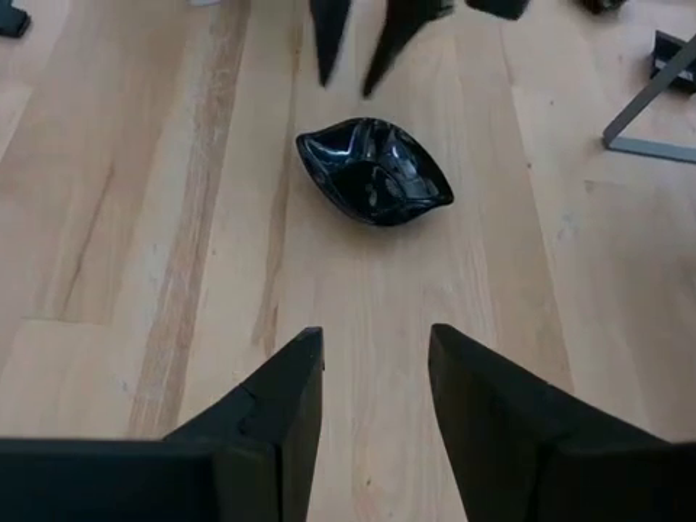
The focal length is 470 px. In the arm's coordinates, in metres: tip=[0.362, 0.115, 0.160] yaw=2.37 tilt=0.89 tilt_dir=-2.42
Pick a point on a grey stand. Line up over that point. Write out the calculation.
Grey stand: pixel (641, 147)
Spot straight below the gripper: (314, 452)
Offset right in the picture ≈ 0.281 m
Offset up in the picture ≈ 0.254 m
Picture right, in the arm's axes = (cos(yaw), sin(yaw)) = (cos(2.37), sin(2.37)) = (-0.717, 0.697)
Picture up, in the arm's axes = (-sin(yaw), cos(yaw)) = (-0.697, -0.717)
Move = offset right × picture right + offset up × picture up = 0.281 × (-0.717, 0.697) + 0.254 × (-0.697, -0.717) = (-0.379, 0.014) m
New position = tip + move = (0.362, 0.115) + (-0.379, 0.014) = (-0.017, 0.129) m
Distance to move = √((-0.379)² + 0.014²) = 0.379 m
Lined up to begin with (within 0.02 m)? 0.379 ≥ 0.02, so no
